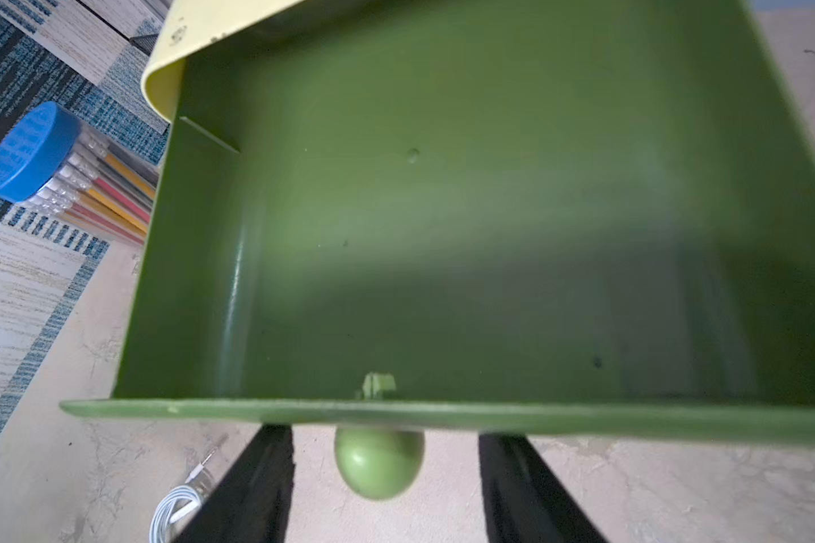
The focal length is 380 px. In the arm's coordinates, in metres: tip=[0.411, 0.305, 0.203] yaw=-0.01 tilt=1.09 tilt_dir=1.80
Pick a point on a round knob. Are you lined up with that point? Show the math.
Round knob: at (378, 463)
Going straight down, the gripper lands at: (389, 435)
Error right in the image ≈ -0.005 m
Error up in the image ≈ -0.005 m
Image right, in the arm's axes = (cos(yaw), sin(yaw)) = (cos(-0.01), sin(-0.01)) = (1.000, -0.010)
Image up, in the arm's axes = (-sin(yaw), cos(yaw)) = (0.010, 1.000)
Move = error right × image right + error up × image up = -0.005 × (1.000, -0.010) + (-0.005) × (0.010, 1.000) = (-0.005, -0.005) m
New position = tip + move = (0.411, 0.305) + (-0.005, -0.005) = (0.406, 0.300) m
Length of the move = √((-0.005)² + (-0.005)²) = 0.007 m
Lined up (within 0.02 m)? 0.007 < 0.02, so yes
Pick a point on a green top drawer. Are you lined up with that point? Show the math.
Green top drawer: at (497, 203)
Going straight down, the gripper lands at: (389, 435)
Error right in the image ≈ 0.033 m
Error up in the image ≈ 0.064 m
Image right, in the arm's axes = (cos(yaw), sin(yaw)) = (cos(-0.01), sin(-0.01)) = (1.000, -0.010)
Image up, in the arm's axes = (-sin(yaw), cos(yaw)) = (0.010, 1.000)
Move = error right × image right + error up × image up = 0.033 × (1.000, -0.010) + 0.064 × (0.010, 1.000) = (0.034, 0.064) m
New position = tip + move = (0.411, 0.305) + (0.034, 0.064) = (0.445, 0.369) m
Length of the move = √(0.034² + 0.064²) = 0.072 m
Lined up (within 0.02 m)? 0.072 ≥ 0.02, so no
